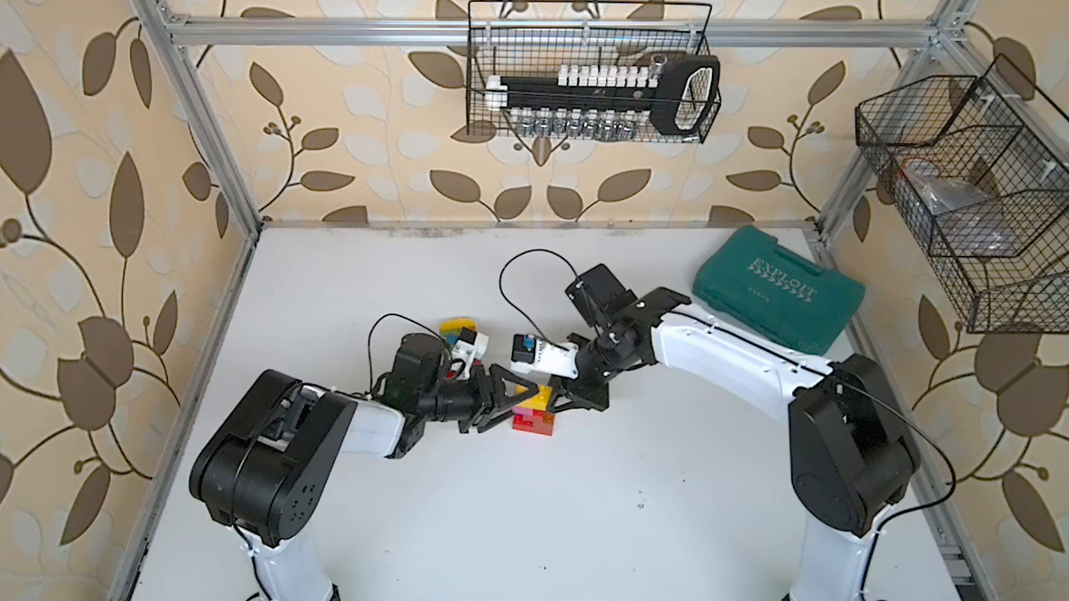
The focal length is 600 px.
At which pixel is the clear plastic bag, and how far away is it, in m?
(937, 193), 0.739 m
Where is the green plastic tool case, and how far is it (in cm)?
(749, 277), 108.4 cm
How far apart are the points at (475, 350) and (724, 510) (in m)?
0.431
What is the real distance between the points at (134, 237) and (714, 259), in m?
0.966
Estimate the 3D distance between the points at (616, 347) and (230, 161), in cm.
84.0
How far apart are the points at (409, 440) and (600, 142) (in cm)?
67.1
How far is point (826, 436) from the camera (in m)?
0.485
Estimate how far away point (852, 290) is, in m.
1.059
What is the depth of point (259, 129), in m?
1.092
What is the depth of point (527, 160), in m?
1.143
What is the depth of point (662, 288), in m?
0.706
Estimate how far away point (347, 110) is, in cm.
106.0
